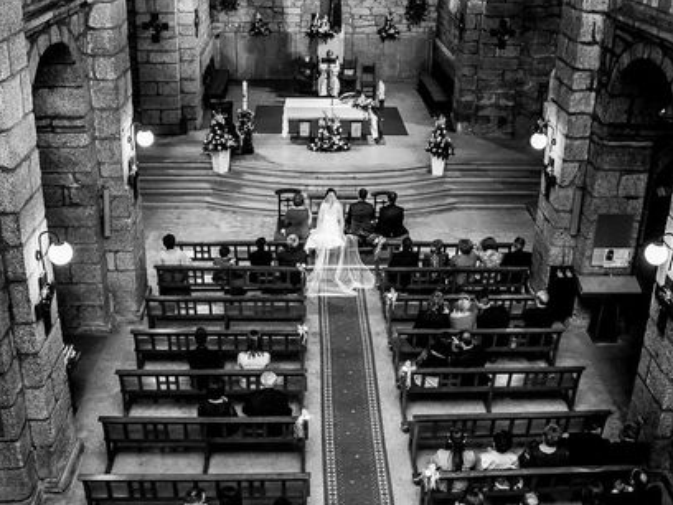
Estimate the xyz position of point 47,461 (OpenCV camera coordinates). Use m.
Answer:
(-3.30, 2.37, 9.30)

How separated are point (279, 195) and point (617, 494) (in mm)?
9108

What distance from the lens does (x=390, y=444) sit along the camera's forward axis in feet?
33.7

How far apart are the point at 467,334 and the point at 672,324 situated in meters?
2.94

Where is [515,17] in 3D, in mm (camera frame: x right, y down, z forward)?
(4221, -5542, 18413)

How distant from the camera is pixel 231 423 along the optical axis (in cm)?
972

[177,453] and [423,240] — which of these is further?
[423,240]

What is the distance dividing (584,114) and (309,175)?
716 cm

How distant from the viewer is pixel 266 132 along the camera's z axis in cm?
2014

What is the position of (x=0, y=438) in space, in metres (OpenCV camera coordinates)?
(-3.57, 1.97, 8.67)

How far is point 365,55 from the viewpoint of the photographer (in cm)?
2472

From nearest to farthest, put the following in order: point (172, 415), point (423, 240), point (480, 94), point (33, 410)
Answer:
point (33, 410), point (172, 415), point (423, 240), point (480, 94)

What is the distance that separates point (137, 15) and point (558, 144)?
414 inches

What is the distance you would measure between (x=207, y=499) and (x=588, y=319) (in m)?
7.04

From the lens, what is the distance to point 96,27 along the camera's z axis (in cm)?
1099

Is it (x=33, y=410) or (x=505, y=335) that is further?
(x=505, y=335)

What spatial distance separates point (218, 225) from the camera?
54.7ft

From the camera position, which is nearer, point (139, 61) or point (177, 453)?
point (177, 453)

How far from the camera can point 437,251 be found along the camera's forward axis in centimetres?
1356

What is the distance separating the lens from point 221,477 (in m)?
8.75

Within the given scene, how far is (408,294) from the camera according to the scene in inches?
515

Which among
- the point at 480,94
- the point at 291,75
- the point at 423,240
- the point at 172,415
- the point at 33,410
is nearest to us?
the point at 33,410

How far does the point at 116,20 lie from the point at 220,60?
13603 millimetres
